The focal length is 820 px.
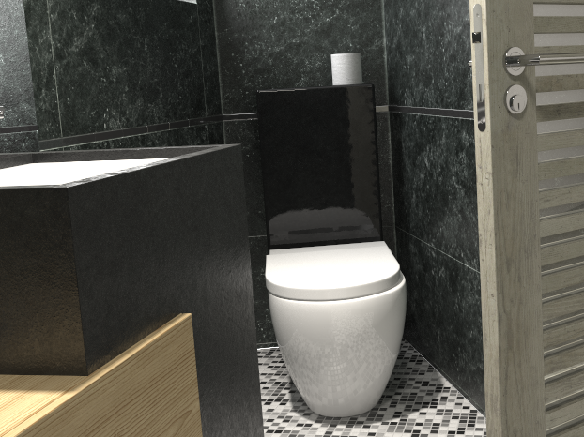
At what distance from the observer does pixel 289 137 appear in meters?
3.43

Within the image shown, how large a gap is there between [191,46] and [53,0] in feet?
3.09

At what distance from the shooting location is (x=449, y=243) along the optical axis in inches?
119

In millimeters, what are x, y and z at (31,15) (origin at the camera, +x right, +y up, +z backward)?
(-714, 565, -2364)

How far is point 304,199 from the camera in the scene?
3479 mm

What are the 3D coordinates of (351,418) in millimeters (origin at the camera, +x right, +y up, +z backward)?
(216, -717, -2958)

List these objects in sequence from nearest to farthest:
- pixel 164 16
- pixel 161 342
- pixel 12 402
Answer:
pixel 12 402
pixel 161 342
pixel 164 16

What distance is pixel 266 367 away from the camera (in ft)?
11.7

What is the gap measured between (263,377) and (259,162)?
0.94 m

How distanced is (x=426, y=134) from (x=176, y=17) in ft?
3.51

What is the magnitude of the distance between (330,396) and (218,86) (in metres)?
1.47

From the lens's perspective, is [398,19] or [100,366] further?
[398,19]

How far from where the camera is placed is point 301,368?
284cm

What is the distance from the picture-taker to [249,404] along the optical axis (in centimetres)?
217

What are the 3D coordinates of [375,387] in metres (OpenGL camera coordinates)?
(0.29, -0.60, -2.89)

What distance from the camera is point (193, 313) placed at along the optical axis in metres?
1.86

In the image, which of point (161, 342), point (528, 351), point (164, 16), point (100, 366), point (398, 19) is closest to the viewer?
point (100, 366)

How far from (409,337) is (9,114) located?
2.10 m

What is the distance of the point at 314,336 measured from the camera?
8.95 ft

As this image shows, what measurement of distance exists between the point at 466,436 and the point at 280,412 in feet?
2.36

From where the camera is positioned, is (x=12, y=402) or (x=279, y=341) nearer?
(x=12, y=402)

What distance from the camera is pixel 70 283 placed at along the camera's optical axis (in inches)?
56.2

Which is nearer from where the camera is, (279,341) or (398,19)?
(279,341)
